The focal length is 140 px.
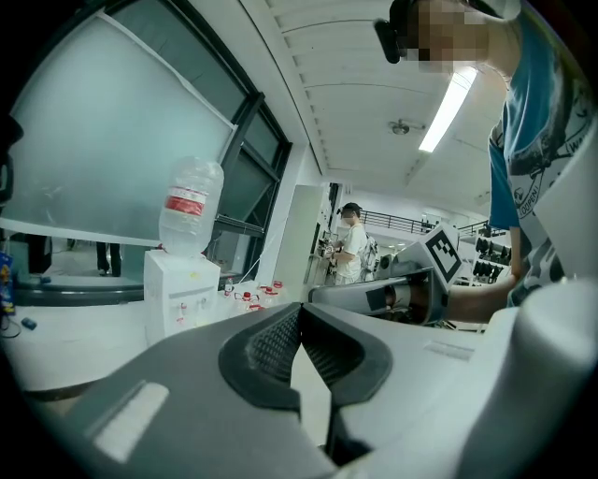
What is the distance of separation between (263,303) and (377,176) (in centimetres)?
329.8

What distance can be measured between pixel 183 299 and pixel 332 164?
325.8 cm

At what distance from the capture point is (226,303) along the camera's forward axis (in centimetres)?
111.6

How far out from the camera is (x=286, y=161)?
6.554ft

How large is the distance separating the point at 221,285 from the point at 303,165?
1965 millimetres

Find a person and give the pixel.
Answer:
(351,246)

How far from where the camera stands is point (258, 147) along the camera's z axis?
5.282 feet

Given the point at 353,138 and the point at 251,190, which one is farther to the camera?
the point at 353,138

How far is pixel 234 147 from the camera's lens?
3.600 feet

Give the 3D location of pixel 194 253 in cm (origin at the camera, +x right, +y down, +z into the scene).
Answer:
(-48.4, 7.1, 55.1)

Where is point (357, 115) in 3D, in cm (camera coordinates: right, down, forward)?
(77.3, -167.9, 150.6)

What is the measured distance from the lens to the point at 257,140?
1.56m

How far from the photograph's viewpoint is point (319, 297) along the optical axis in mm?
134

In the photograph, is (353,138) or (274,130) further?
(353,138)

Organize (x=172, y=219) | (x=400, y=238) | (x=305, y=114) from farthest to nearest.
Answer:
1. (x=400, y=238)
2. (x=305, y=114)
3. (x=172, y=219)

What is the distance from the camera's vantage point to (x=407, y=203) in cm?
661.7

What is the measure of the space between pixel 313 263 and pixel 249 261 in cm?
89.8

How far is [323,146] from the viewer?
2366mm
